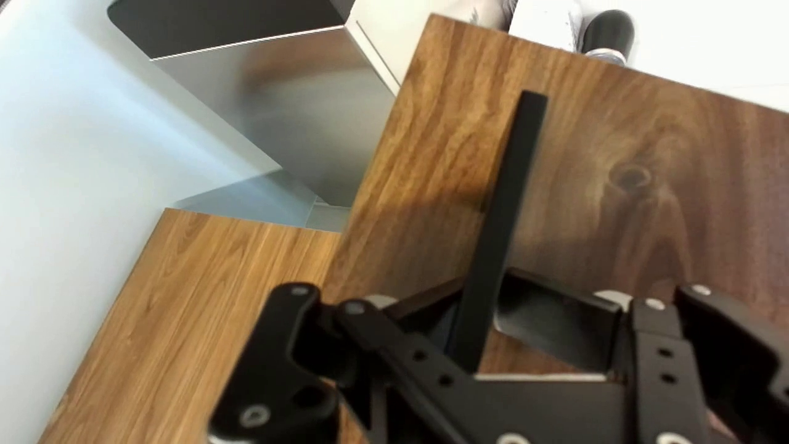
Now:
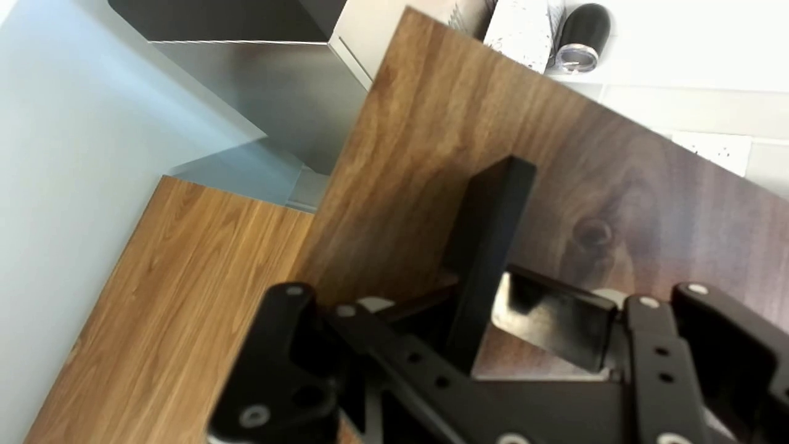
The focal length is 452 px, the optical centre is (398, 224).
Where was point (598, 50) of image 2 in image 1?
[624, 54]
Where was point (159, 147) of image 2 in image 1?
[162, 178]
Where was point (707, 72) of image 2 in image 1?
[746, 69]
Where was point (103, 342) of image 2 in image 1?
[93, 395]
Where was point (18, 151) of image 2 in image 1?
[6, 178]
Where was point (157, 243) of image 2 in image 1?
[157, 279]
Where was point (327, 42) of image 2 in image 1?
[343, 25]
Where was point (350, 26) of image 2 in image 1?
[368, 10]
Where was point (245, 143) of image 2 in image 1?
[253, 177]
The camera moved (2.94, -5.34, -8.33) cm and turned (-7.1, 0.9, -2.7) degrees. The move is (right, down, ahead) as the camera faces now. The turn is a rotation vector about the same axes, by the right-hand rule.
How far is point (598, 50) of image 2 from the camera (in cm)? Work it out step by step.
Match in image 1: (624, 54)
Lens distortion: small
Without the rotation = (624, 54) rotated by (7.1, -0.9, 2.7) degrees = (637, 0)
Parallax in y = 0 − 50 = -50 px
Pixels from centre = 0 − 224 = -224 px
Depth = (focal length × move down − pixels from centre × move ahead) ÷ parallax = (452 × (-5.34) − (-224) × (-8.33)) ÷ (-50) = (-2413.68 − 1865.92) ÷ (-50) = -4279.6 ÷ (-50) = 85.6 cm
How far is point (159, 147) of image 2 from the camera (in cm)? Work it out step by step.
Match in image 1: (162, 178)
Lens distortion: small
Without the rotation = (162, 178) rotated by (7.1, -0.9, 2.7) degrees = (151, 108)
Parallax in y = 108 − 147 = -39 px
Pixels from centre = 108 − 224 = -116 px
Depth = (focal length × move down − pixels from centre × move ahead) ÷ parallax = (452 × (-5.34) − (-116) × (-8.33)) ÷ (-39) = (-2413.68 − 966.28) ÷ (-39) = -3379.96 ÷ (-39) = 86.7 cm
